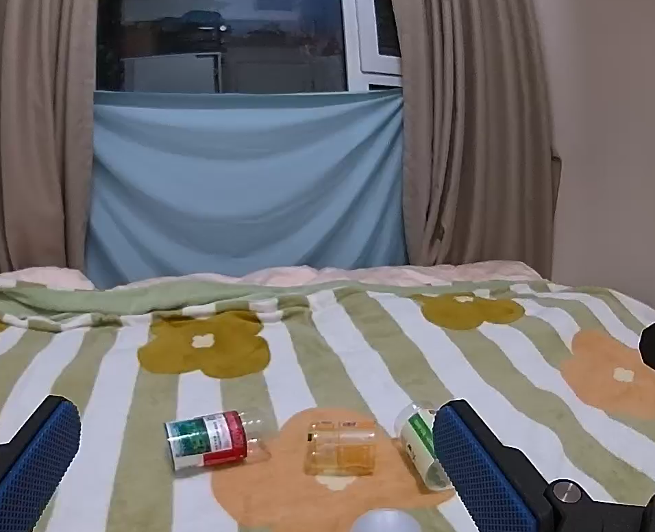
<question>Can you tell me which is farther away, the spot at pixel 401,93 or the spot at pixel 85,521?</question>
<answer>The spot at pixel 401,93</answer>
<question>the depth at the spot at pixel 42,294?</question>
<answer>Approx. 75.3 centimetres</answer>
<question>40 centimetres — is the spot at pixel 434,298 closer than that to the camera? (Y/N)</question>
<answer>N</answer>
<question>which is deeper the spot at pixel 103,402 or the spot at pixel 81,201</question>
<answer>The spot at pixel 81,201</answer>
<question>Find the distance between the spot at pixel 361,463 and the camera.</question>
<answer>Approx. 44.0 centimetres</answer>
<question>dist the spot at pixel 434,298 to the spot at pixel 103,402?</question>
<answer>Approx. 68.6 centimetres</answer>
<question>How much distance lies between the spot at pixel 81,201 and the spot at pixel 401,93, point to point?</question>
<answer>Approx. 110.1 centimetres</answer>
